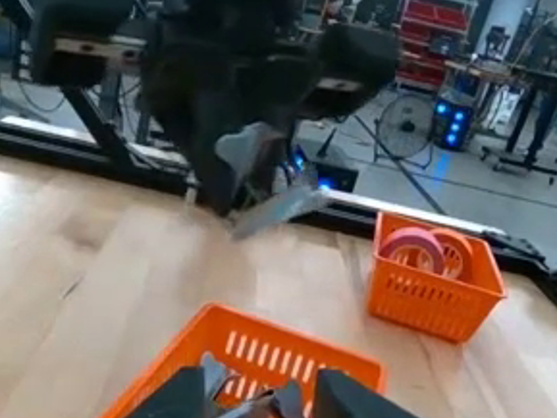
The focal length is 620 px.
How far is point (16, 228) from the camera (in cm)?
55.5
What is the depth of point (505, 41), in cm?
376.8
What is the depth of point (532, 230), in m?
3.287
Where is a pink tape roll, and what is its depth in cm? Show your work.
Position in the image: (409, 245)
Edges: (385, 237), (442, 255)
Apparent span = √((442 - 385)² + (255 - 237)²) = 60 px
Physical span ≈ 5.6 cm
Distance = focal length × physical span / apparent span = 620 × 5.6 / 60 = 57.9 cm
